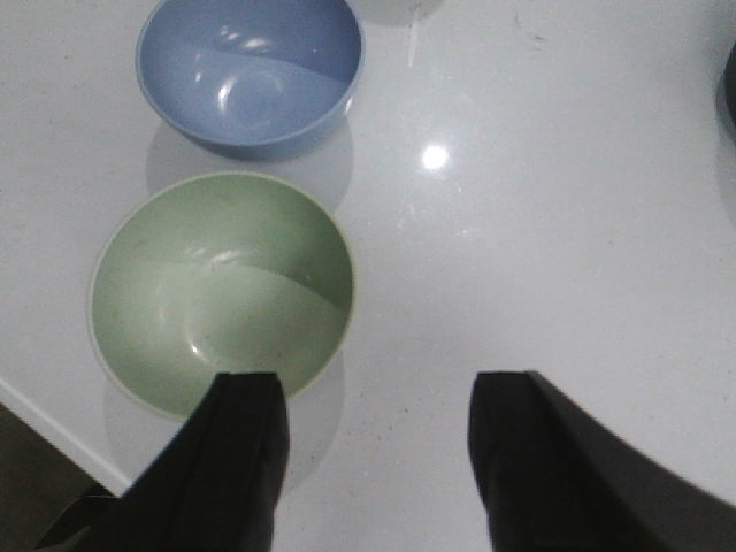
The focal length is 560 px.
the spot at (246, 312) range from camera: 33.2 cm
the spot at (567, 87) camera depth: 39.8 cm
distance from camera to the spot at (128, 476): 31.1 cm
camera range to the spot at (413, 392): 32.5 cm
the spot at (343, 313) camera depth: 28.9 cm
